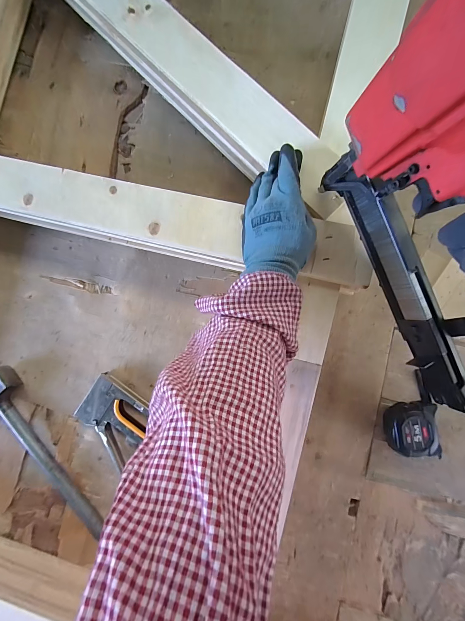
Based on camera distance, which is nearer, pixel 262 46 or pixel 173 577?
pixel 173 577

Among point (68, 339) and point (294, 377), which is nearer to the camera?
point (294, 377)

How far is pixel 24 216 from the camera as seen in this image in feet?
1.319

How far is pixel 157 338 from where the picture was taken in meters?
0.449

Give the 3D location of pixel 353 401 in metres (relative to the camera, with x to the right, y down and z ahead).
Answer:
(0.182, 0.138, 0.414)

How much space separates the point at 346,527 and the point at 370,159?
47.9 cm

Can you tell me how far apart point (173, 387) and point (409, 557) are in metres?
0.472

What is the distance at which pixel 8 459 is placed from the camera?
1.505ft

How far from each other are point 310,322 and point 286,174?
177 mm

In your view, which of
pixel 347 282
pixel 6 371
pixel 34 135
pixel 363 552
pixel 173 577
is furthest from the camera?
pixel 34 135

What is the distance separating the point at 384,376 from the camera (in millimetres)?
408

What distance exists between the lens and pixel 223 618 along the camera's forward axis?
0.113m

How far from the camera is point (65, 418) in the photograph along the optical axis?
1.503 ft

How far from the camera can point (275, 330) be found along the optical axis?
0.247 metres

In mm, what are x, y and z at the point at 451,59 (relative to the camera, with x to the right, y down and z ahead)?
(120, -137, 150)

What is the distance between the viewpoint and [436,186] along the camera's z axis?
209mm

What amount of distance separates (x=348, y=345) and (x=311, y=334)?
0.347 feet

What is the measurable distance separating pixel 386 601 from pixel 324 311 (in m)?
0.433

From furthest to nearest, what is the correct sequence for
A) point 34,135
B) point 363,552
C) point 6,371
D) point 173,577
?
point 34,135
point 6,371
point 363,552
point 173,577

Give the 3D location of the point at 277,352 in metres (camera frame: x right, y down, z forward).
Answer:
(0.039, 0.036, 0.240)

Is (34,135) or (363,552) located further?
(34,135)

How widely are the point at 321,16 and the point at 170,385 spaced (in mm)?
618

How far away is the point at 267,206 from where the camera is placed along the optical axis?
308mm
